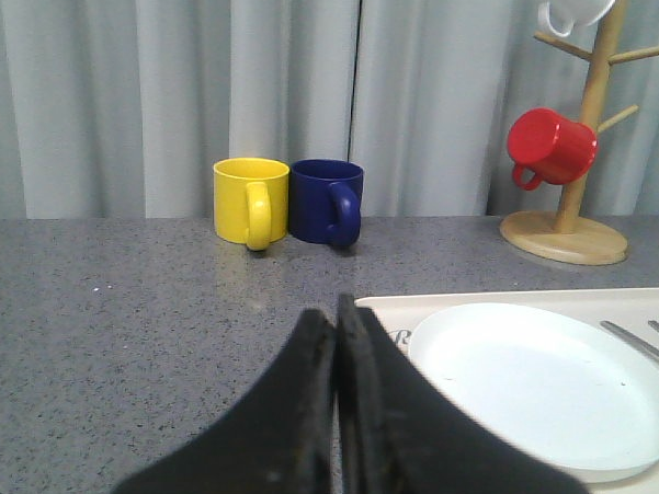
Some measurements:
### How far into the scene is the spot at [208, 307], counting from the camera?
Around 490 mm

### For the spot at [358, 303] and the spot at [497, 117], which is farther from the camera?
The spot at [497, 117]

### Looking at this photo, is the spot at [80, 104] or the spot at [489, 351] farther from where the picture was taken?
The spot at [80, 104]

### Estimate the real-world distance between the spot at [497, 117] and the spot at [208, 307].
Around 439 mm

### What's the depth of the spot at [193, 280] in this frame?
Around 534 mm

